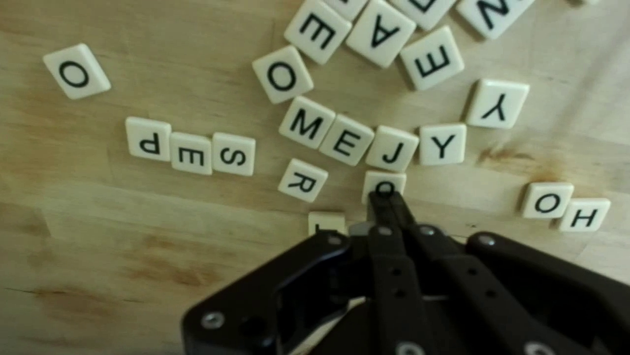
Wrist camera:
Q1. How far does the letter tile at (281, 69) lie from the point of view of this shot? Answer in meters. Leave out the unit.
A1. 0.139

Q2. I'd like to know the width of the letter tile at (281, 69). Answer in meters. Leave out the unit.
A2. 0.018

